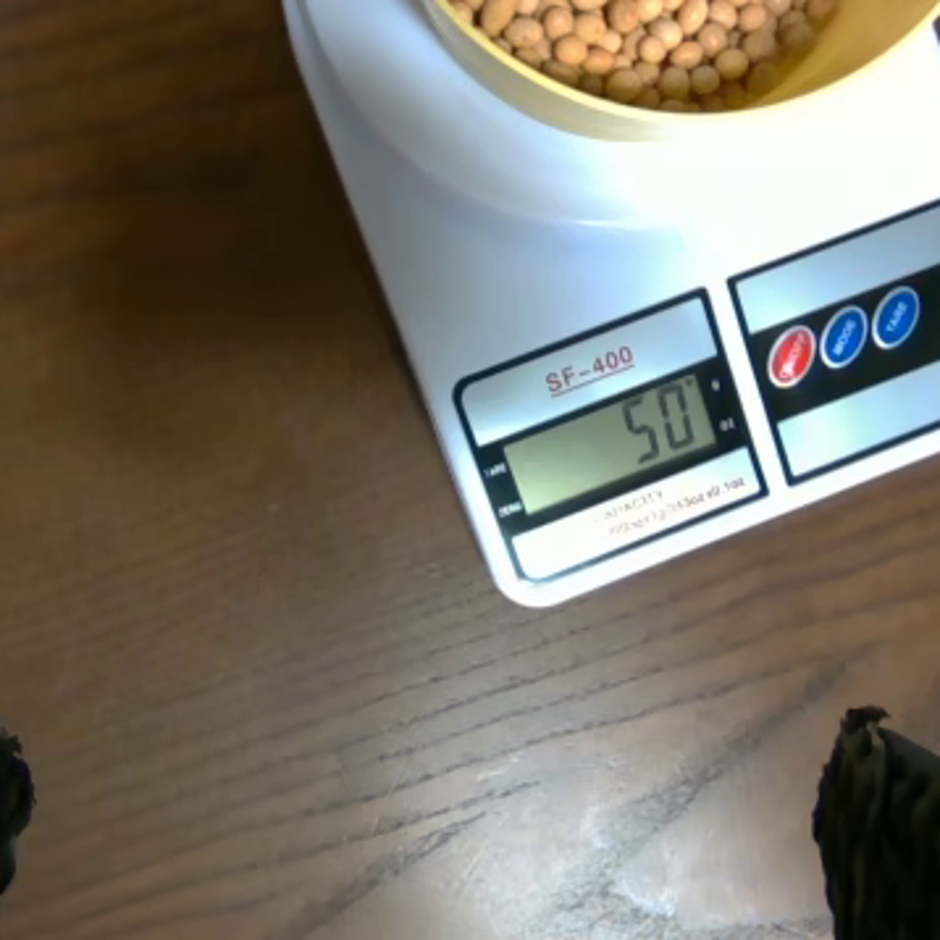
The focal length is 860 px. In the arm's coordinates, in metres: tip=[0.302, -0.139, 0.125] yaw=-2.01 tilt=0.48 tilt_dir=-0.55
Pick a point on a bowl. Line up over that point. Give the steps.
Bowl: at (689, 64)
Spot straight below the gripper: (398, 609)
Gap right in the picture: about 0.058 m
Gap up in the picture: about 0.122 m
Picture right, in the arm's axes = (cos(yaw), sin(yaw)) = (cos(-2.01), sin(-2.01)) = (-0.425, -0.905)
Picture up, in the arm's axes = (-sin(yaw), cos(yaw)) = (0.905, -0.425)
Move = gap right * picture right + gap up * picture up = 0.058 * (-0.425, -0.905) + 0.122 * (0.905, -0.425) = (0.086, -0.104) m
Goal = tip + move = (0.302, -0.139) + (0.086, -0.104) = (0.388, -0.243) m
Length of the move = sqrt(0.086^2 + (-0.104)^2) = 0.135 m
Lined up before moving (within 0.02 m)? 0.135 >= 0.02, so no
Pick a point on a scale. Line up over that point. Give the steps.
Scale: at (899, 158)
Spot straight below the gripper: (398, 609)
Gap right in the picture: about 0.121 m
Gap up in the picture: about 0.116 m
Picture right, in the arm's axes = (cos(yaw), sin(yaw)) = (cos(-2.01), sin(-2.01)) = (-0.425, -0.905)
Picture up, in the arm's axes = (-sin(yaw), cos(yaw)) = (0.905, -0.425)
Move = gap right * picture right + gap up * picture up = 0.121 * (-0.425, -0.905) + 0.116 * (0.905, -0.425) = (0.054, -0.159) m
Goal = tip + move = (0.302, -0.139) + (0.054, -0.159) = (0.356, -0.298) m
Length of the move = sqrt(0.054^2 + (-0.159)^2) = 0.168 m
Lined up before moving (within 0.02 m)? 0.168 >= 0.02, so no
